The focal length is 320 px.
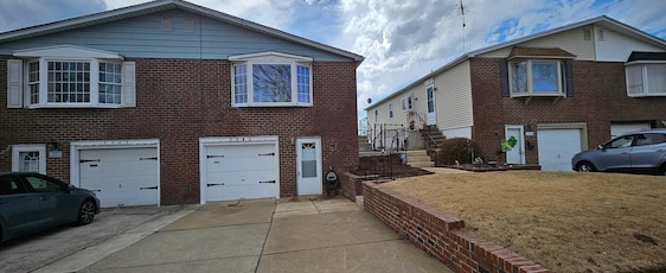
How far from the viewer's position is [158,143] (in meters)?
10.2

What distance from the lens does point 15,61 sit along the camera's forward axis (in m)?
9.83

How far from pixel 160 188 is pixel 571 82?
16881 millimetres

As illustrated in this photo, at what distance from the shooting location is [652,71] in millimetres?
14208

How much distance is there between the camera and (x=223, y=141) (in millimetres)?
10402

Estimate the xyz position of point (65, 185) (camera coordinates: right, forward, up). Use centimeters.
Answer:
(-592, 724, -110)

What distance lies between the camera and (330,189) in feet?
34.0

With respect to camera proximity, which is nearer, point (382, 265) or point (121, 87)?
point (382, 265)

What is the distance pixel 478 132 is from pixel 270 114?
840cm

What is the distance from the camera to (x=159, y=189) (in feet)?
33.3

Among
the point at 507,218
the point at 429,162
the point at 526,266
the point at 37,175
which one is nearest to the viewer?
the point at 526,266

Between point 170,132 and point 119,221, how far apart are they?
321 centimetres

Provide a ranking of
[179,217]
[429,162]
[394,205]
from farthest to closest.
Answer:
[429,162]
[179,217]
[394,205]

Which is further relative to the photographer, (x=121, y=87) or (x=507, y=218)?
(x=121, y=87)

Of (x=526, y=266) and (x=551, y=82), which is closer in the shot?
(x=526, y=266)

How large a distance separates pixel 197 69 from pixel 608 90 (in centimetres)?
1732

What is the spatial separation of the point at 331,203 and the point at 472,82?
27.3 ft

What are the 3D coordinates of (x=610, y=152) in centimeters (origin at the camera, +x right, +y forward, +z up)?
(821, 901, -47)

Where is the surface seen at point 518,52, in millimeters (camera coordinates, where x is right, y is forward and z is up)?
(7843, 13079, 3524)

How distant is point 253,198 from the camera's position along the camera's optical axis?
413 inches

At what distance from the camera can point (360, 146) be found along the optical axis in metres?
18.1

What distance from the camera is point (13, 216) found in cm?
581

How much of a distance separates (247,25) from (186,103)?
323 cm
